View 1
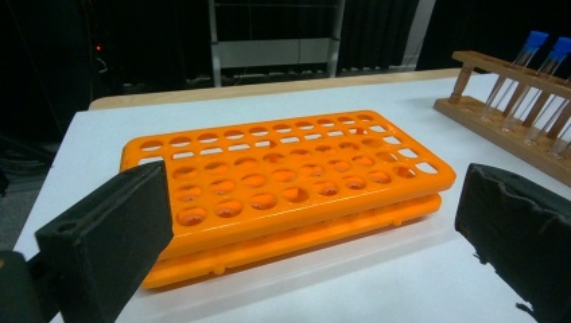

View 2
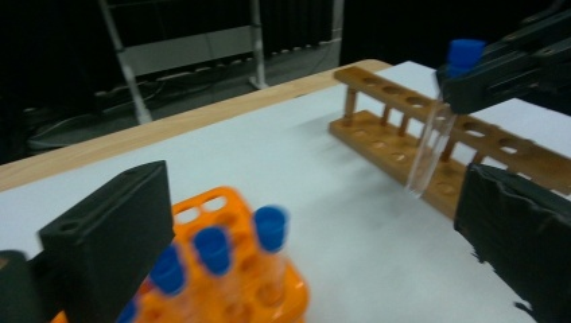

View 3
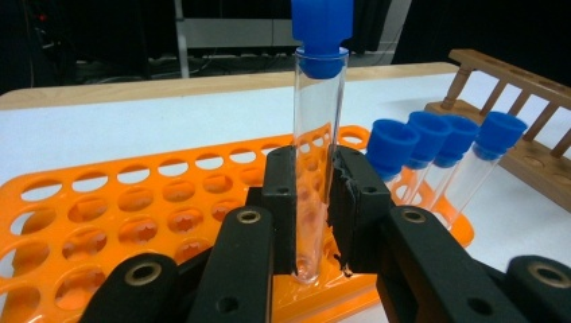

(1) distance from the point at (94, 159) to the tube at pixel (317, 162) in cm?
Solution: Approximately 24.1 centimetres.
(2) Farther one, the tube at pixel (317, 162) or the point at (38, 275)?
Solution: The point at (38, 275).
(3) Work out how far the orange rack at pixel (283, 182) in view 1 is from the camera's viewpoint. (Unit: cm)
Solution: Approximately 20.8 centimetres.
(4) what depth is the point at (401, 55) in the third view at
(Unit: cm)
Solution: Approximately 149.0 centimetres.
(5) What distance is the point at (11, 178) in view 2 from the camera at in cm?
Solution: Approximately 36.4 centimetres.
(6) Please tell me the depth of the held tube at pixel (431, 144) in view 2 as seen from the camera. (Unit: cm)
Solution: Approximately 19.5 centimetres.
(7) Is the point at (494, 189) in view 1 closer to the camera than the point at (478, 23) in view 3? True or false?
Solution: True.
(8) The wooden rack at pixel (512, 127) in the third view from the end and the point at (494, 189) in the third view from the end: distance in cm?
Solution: Approximately 39.1 centimetres.
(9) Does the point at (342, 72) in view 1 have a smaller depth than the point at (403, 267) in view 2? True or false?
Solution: False.
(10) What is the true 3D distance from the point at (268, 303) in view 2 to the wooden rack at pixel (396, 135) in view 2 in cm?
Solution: Approximately 26.9 centimetres.
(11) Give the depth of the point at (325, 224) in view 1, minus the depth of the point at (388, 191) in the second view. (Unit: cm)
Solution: -10.2 centimetres.
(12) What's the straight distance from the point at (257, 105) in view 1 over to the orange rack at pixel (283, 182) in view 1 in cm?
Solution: Approximately 24.1 centimetres.
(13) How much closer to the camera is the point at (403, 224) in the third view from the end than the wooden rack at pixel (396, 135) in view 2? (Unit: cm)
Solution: 11.7 centimetres.
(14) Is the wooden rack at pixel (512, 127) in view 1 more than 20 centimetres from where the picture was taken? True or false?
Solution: True.
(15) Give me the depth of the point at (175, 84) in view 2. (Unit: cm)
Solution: Approximately 203.0 centimetres.
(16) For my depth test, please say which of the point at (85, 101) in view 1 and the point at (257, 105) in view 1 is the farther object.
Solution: The point at (85, 101) in view 1.
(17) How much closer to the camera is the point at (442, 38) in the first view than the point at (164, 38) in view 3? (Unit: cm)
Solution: 53.2 centimetres.
